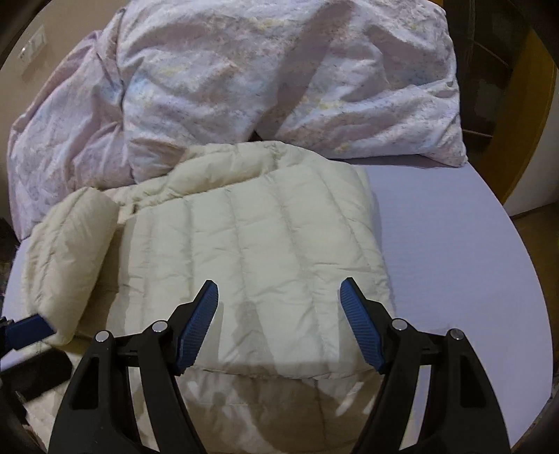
The camera sees the spot at pixel (x=123, y=145) at a depth of 26.9 centimetres.
Along the camera's viewing axis, the spot at pixel (x=232, y=387) is 11.3 centimetres out.
Between the spot at pixel (x=251, y=261) and the spot at pixel (x=371, y=172), the more distant from the lens is the spot at pixel (x=371, y=172).
From the lens, the spot at pixel (x=278, y=396) is about 10.7 centimetres away.
Depth comparison of the spot at pixel (x=161, y=165) and the spot at pixel (x=370, y=316): the farther is the spot at pixel (x=161, y=165).
The spot at pixel (x=278, y=396) lies at a distance from the spot at pixel (x=232, y=387) of about 3.2 centimetres.
The vector from the spot at pixel (x=371, y=172) to the spot at pixel (x=370, y=316) has a length of 24.0 centimetres.
